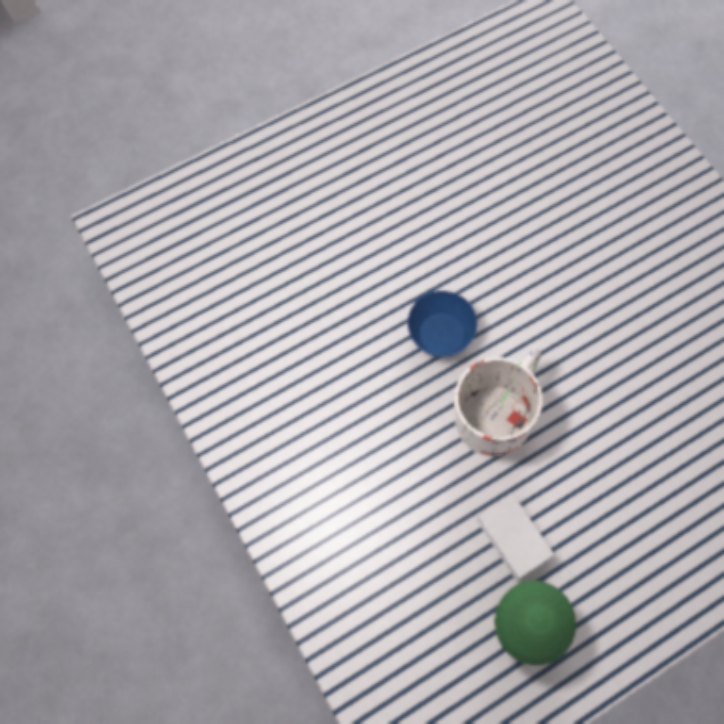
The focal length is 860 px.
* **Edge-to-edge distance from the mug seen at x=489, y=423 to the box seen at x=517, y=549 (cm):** 4.2
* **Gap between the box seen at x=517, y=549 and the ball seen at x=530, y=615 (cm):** 0.7
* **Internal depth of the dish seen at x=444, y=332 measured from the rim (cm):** 3.0
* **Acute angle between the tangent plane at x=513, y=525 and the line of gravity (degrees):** 90
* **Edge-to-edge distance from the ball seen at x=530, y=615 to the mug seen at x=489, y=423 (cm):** 12.7
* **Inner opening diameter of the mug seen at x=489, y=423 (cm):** 7.8
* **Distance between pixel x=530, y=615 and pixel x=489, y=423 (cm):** 21.0
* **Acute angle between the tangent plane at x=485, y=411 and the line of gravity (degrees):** 90
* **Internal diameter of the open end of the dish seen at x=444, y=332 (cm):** 7.2
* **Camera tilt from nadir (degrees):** 21
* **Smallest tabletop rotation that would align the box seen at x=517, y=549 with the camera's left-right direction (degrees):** 59
